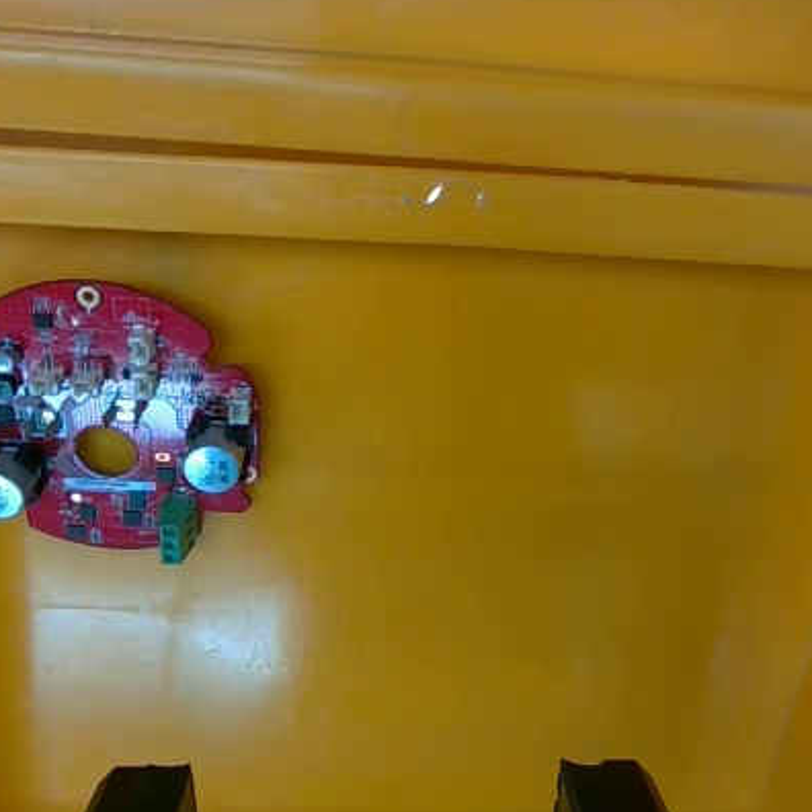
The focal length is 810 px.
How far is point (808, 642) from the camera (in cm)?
28.3
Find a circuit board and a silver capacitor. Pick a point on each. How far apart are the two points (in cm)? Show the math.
Circuit board: at (42, 372), depth ~ 22.5 cm
Silver capacitor: at (212, 458), depth ~ 22.2 cm
Offset across the image ~ 5.4 cm
Depth offset = 22.5 - 22.2 = 0.3 cm
Distance = sqrt(offset across the image**2 + depth offset**2) = sqrt(5.4**2 + 0.3**2) = 5.4 cm
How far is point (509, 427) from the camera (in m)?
0.249
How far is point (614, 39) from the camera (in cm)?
21.0
